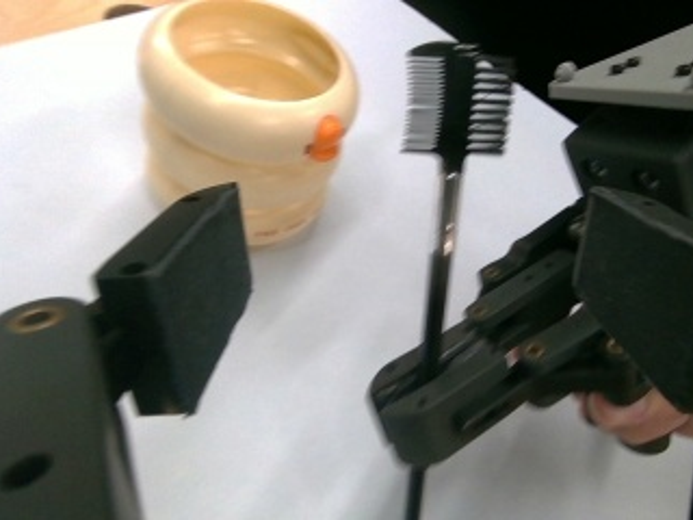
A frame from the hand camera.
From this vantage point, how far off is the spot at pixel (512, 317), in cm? Around 16.2 cm.
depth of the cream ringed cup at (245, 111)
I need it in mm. It's about 196 mm away.
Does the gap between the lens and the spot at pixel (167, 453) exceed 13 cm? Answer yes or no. Yes
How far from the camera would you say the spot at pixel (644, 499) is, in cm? The depth is 24.9 cm.
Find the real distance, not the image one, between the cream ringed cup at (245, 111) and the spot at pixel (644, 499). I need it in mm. Roughly 291 mm in a straight line.
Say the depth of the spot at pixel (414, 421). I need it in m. The spot at pixel (414, 421) sits about 0.127 m away.
